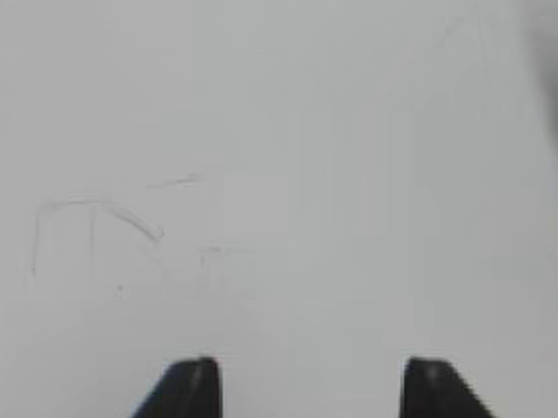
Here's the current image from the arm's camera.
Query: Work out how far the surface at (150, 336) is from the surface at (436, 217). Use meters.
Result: ~0.137 m
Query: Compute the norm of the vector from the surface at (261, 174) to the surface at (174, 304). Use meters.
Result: ~0.081 m
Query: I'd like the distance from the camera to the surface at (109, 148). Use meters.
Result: ~0.471 m
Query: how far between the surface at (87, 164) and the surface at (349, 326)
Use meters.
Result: ~0.153 m
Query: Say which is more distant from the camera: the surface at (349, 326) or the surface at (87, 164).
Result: the surface at (87, 164)
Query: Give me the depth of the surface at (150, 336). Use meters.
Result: ~0.404 m
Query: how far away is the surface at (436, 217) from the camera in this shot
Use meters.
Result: ~0.437 m
